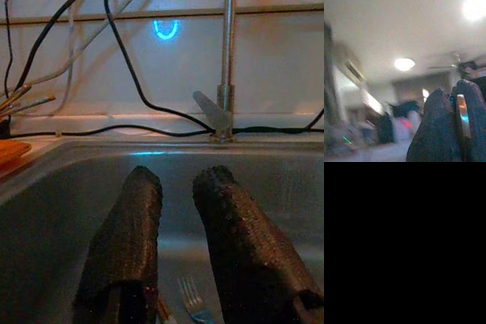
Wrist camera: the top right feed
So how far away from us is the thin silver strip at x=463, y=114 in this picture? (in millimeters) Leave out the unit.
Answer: 68
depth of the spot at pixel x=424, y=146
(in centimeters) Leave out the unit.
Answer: 6.2
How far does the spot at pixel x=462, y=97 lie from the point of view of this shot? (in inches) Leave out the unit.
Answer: 3.0
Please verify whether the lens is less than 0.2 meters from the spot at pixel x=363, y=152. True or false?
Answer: false
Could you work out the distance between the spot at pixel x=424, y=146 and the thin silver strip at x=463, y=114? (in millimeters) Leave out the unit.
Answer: 17
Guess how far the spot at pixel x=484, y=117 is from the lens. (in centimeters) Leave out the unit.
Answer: 6.6
